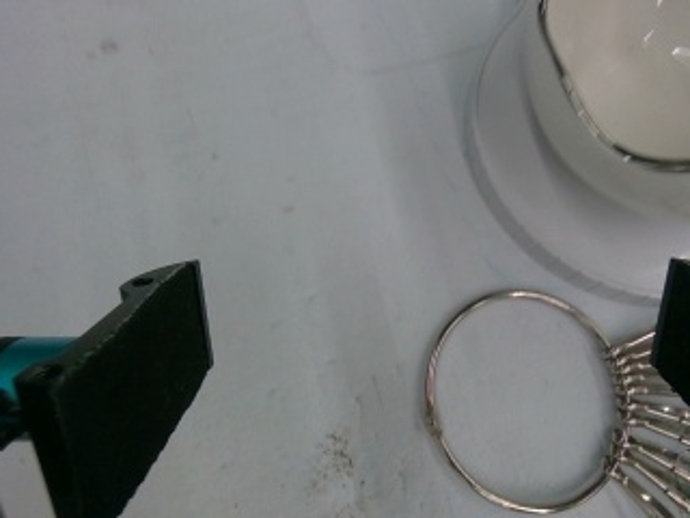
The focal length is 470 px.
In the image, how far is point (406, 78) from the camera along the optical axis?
0.232m

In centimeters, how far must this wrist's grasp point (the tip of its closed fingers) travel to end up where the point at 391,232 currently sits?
10.3

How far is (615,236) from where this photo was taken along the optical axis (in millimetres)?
194

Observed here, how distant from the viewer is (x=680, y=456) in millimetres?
179

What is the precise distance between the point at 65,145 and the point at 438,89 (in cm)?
18.0

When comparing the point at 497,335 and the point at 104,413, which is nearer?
the point at 104,413

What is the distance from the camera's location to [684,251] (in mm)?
192

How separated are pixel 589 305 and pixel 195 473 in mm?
180

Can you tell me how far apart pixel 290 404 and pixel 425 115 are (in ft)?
0.484

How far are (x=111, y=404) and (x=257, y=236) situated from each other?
0.153 metres

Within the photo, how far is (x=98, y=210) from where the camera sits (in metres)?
0.220

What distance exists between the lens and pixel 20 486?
0.624 ft

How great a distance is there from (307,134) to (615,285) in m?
0.154

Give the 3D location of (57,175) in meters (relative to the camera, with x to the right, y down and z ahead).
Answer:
(-0.132, -0.038, 0.225)

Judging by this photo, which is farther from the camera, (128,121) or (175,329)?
(128,121)

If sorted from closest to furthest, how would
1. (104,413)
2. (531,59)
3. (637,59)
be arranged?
(104,413)
(531,59)
(637,59)

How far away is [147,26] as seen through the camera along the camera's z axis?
243mm

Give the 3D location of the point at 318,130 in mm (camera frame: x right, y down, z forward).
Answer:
(-13, -62, 227)

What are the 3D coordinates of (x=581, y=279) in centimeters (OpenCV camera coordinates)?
(10.2, 0.9, 19.5)

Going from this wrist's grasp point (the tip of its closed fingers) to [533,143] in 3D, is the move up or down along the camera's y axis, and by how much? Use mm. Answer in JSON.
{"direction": "up", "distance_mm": 59}

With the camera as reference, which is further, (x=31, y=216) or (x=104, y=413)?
(x=31, y=216)

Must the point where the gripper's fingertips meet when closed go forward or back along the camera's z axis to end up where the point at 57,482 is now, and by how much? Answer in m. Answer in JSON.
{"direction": "back", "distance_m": 0.053}

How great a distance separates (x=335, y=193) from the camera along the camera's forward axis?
21.9 centimetres

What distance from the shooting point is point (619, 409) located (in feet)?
0.616

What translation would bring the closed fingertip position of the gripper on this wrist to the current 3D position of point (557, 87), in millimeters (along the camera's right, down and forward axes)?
(54, -64, 40)

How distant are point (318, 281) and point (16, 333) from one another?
5.06 inches

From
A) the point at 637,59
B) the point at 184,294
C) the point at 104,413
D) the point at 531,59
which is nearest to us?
the point at 104,413
